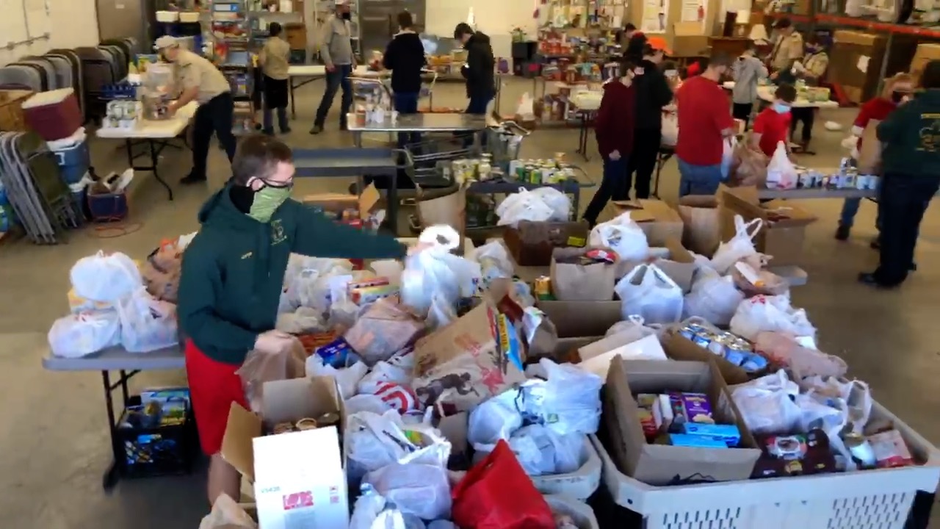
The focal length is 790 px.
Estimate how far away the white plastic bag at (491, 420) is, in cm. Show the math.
Edges: (467, 440), (517, 404)
Real size ≈ 16.1 cm
Size in pixels = √((517 - 467)² + (440 - 404)²) = 62 px
Depth = focal length · real size / size in pixels = 790 · 16.1 / 62 = 205.1 cm
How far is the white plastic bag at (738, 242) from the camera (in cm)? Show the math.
Edges: (753, 219), (725, 272)
Real size ≈ 25.4 cm
Size in pixels = √((753 - 725)² + (272 - 219)²) = 60 px
Depth = focal length · real size / size in pixels = 790 · 25.4 / 60 = 334.4 cm
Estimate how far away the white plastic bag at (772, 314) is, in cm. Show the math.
Edges: (730, 329), (813, 326)
Real size ≈ 29.3 cm
Size in pixels = √((813 - 730)² + (329 - 326)²) = 83 px
Depth = focal length · real size / size in pixels = 790 · 29.3 / 83 = 278.9 cm
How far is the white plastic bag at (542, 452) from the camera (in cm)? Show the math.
Edges: (510, 447), (584, 447)
Real size ≈ 19.2 cm
Size in pixels = 584 - 510 = 74 px
Depth = focal length · real size / size in pixels = 790 · 19.2 / 74 = 205.0 cm
